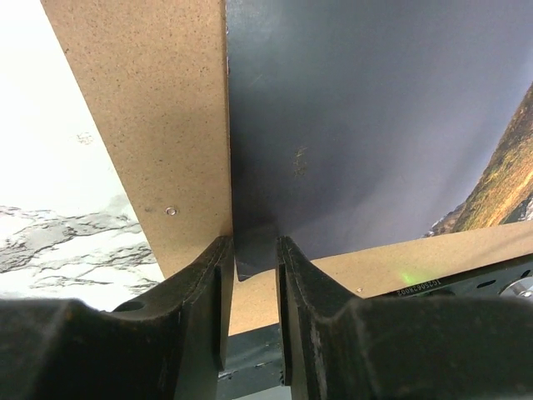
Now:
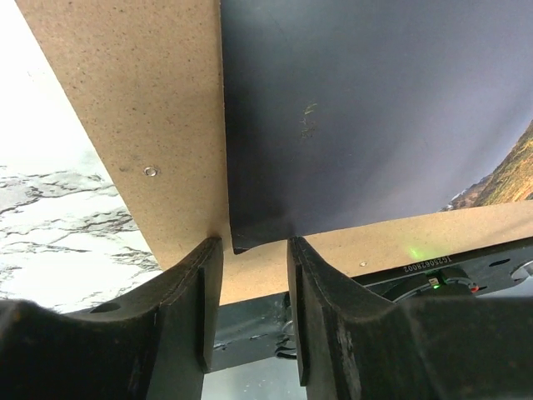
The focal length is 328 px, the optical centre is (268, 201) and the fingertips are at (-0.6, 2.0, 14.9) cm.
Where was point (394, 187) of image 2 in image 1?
[379, 217]
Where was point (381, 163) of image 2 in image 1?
[366, 197]
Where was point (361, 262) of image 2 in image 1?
[357, 288]
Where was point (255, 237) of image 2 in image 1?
[257, 264]
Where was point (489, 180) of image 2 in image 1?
[463, 208]
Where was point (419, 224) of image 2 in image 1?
[406, 250]
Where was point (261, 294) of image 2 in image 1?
[266, 323]
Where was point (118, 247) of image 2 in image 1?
[137, 279]
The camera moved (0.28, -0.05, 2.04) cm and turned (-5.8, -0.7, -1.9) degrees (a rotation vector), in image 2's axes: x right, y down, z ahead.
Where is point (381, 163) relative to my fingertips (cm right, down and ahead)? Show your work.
Same point in image 1: (366, 197)
Lens distortion: small
With the camera's turn undone = (366, 197) rotated by (5.8, 0.7, 1.9) degrees = (372, 167)
Disparity in x = 372 - 381 = -9 px, too small to triangulate
Depth ~ 13.4 cm
Right of the camera = (x - centre x) * depth / focal length = (381 - 268) * 13.4 / 328 = 4.6 cm
Down from the camera = (y - centre y) * depth / focal length = (163 - 201) * 13.4 / 328 = -1.6 cm
From the fingertips = (right, down, depth) - fingertips = (4.6, -1.6, 13.4) - (-0.6, 2.0, 14.9) = (5.2, -3.6, -1.5) cm
Between the fingers? no
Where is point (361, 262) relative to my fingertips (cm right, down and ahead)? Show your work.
Same point in image 1: (357, 288)
Lens distortion: small
With the camera's turn undone = (357, 288) rotated by (5.8, 0.7, 1.9) degrees = (357, 256)
Disparity in y = 256 - 262 = -6 px, too small to triangulate
Depth ~ 19.7 cm
Right of the camera = (x - centre x) * depth / focal length = (361 - 268) * 19.7 / 328 = 5.6 cm
Down from the camera = (y - centre y) * depth / focal length = (262 - 201) * 19.7 / 328 = 3.7 cm
From the fingertips = (right, down, depth) - fingertips = (5.6, 3.7, 19.7) - (-0.6, 2.0, 14.9) = (6.2, 1.7, 4.8) cm
Between the fingers? no
